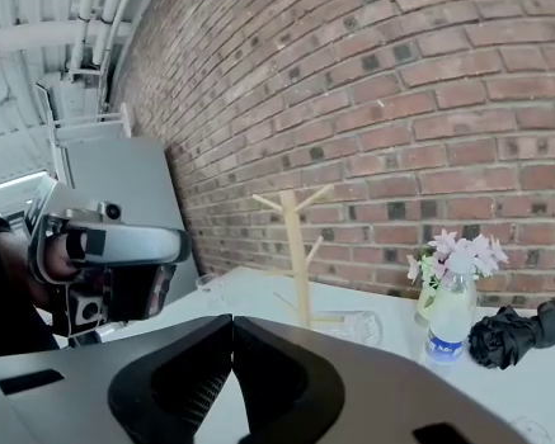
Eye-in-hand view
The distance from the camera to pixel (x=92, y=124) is 0.971 metres.
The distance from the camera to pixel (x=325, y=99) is 0.468 metres.
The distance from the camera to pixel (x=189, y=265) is 1.027 metres.
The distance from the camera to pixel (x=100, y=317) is 0.124 metres.
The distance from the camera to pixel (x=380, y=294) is 0.524 metres.
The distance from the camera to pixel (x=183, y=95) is 0.779 metres.
